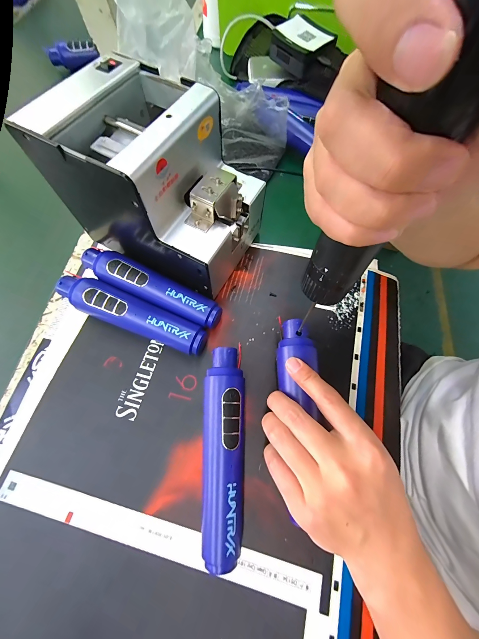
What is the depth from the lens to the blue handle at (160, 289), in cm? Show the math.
Opposite edges: (83, 253), (219, 321)
Real size across the view ≈ 17.6 cm
Size in the image = √((219 - 83)² + (321 - 253)²) = 152 px
Focal length ≈ 250 px
Distance from the camera = focal length · real size / size in the image = 250 · 17.6 / 152 = 28.9 cm
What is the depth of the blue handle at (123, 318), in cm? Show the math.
Opposite edges: (57, 281), (204, 349)
Real size across the view ≈ 17.9 cm
Size in the image = √((204 - 57)² + (349 - 281)²) = 162 px
Distance from the camera = focal length · real size / size in the image = 250 · 17.9 / 162 = 27.6 cm
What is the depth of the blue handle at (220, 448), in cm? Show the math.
Opposite edges: (222, 347), (222, 574)
Real size across the view ≈ 21.0 cm
Size in the image = 574 - 347 = 227 px
Distance from the camera = focal length · real size / size in the image = 250 · 21.0 / 227 = 23.1 cm
